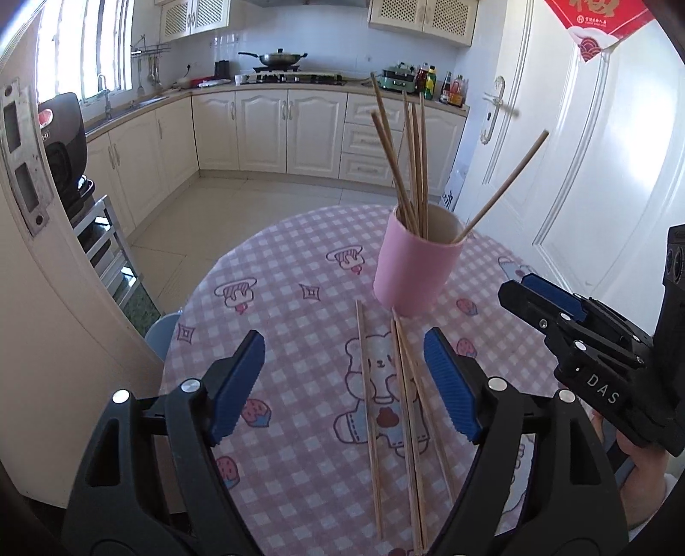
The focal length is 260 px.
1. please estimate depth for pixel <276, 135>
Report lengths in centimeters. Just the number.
172.4
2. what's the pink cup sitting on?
the checkered tablecloth
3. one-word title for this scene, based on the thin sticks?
Chopsticks
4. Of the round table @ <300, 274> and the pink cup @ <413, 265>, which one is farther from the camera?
round table
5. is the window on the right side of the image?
No, upper left
